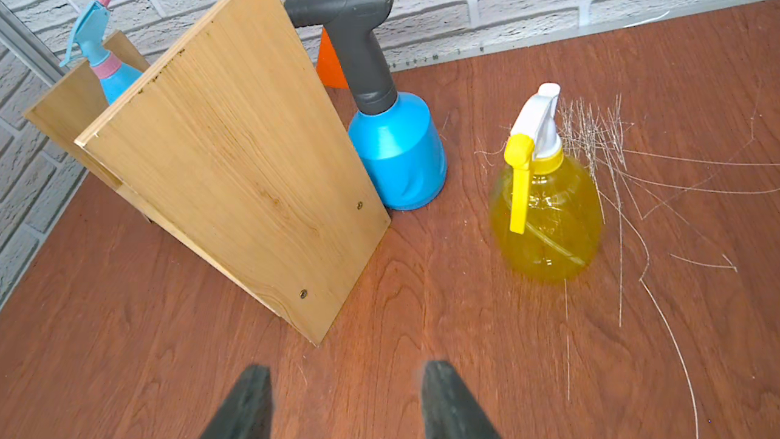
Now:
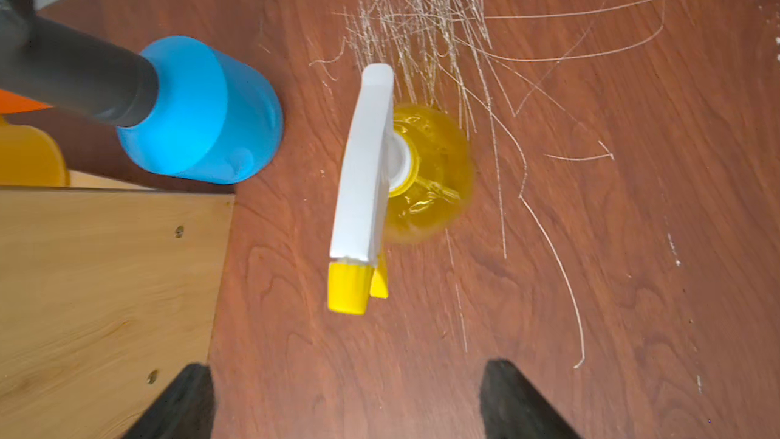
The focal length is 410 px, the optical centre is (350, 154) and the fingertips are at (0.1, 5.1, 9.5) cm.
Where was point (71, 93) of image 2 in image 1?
[368, 70]
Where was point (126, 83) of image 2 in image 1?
[384, 85]
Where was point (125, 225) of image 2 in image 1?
[344, 167]
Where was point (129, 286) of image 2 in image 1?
[327, 209]
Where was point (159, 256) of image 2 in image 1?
[345, 209]
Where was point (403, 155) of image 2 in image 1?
[556, 139]
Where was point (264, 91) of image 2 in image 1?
[442, 150]
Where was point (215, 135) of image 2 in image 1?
[409, 146]
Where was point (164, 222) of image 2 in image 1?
[357, 190]
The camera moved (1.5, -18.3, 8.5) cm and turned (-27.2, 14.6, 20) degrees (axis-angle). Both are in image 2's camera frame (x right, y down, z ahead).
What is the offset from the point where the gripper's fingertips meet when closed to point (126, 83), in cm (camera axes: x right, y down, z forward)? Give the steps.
In image 1: (384, 85)
Lens distortion: small
With the camera's turn undone = (384, 85) rotated by (27.2, -14.6, -20) degrees = (201, -142)
Disparity in y = -142 - 83 = -225 px
Pixels from centre = -142 - 154 = -296 px
Depth = (focal length * move down - pixels from centre * move ahead) / disparity = (410 * (-18.3) - (-296) * 8.5) / (-225) = (-7503 - (-2516)) / (-225) = -4987 / (-225) = 22.2 cm
Right of the camera: about -12.2 cm
Down from the camera: about -3.5 cm
From the fingertips = (right, down, depth) - fingertips = (-12.2, -3.5, 22.2) - (0.1, 5.1, 9.5) = (-12.3, -8.6, 12.7) cm
Would closing now pinch that exact spot? no
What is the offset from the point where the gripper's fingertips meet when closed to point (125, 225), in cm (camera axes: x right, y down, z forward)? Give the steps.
In image 1: (344, 167)
Lens distortion: small
With the camera's turn undone = (344, 167) rotated by (27.2, -14.6, -20) degrees = (198, -19)
Disparity in y = -19 - 225 = -244 px
Pixels from centre = -19 - 154 = -173 px
Depth = (focal length * move down - pixels from centre * move ahead) / disparity = (410 * (-18.3) - (-173) * 8.5) / (-244) = (-7503 - (-1470.5)) / (-244) = -6032.5 / (-244) = 24.7 cm
Right of the camera: about -13.6 cm
Down from the camera: about 4.0 cm
From the fingertips = (right, down, depth) - fingertips = (-13.6, 4.0, 24.7) - (0.1, 5.1, 9.5) = (-13.7, -1.1, 15.2) cm
Would closing now pinch that exact spot? no
